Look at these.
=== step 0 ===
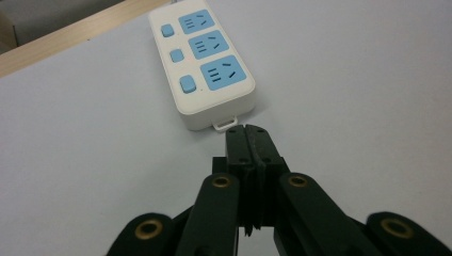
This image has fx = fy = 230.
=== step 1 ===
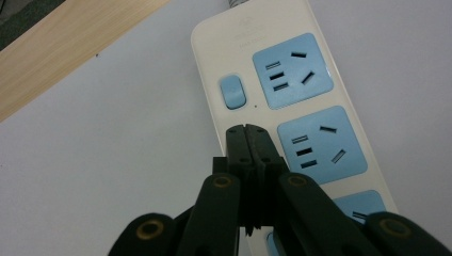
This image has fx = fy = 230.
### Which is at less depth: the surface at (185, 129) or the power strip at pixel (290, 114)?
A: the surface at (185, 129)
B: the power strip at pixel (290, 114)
B

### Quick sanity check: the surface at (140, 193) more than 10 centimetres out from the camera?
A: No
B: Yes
B

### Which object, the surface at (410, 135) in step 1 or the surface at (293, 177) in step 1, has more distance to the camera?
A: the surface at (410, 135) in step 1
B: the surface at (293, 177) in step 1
A

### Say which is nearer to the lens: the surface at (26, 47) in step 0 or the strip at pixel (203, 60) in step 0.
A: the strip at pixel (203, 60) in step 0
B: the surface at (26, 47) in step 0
A

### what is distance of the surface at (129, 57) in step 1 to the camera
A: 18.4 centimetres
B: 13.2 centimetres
A

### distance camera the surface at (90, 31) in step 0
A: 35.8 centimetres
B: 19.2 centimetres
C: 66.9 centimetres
A

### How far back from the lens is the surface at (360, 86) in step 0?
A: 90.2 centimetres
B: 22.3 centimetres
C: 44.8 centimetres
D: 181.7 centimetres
B

